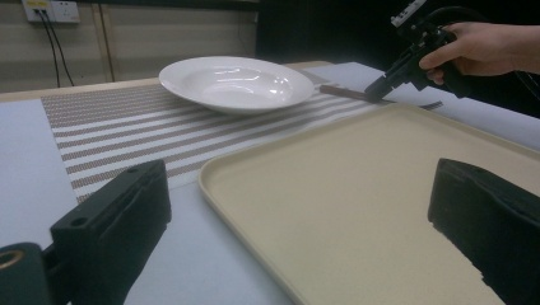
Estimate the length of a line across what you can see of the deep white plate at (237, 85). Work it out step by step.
Actual size ≈ 20.2 cm
Edge pixels: (163, 85), (312, 85)
Apparent size = 312 − 163 = 149 px
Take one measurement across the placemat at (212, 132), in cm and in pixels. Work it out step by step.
Actual size ≈ 33.6 cm
Edge pixels: (59, 149), (343, 118)
Apparent size = √((343 − 59)² + (149 − 118)²) = 286 px
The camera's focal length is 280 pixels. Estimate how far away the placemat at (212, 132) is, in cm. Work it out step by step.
Depth = focal length × actual size ÷ apparent size = 280 × 33.6 ÷ 286 = 32.9 cm
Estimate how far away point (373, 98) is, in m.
0.464
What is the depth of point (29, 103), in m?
0.327
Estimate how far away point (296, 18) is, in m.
1.420
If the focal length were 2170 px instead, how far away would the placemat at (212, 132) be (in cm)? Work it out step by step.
Depth = focal length × actual size ÷ apparent size = 2170 × 33.6 ÷ 286 = 254.9 cm
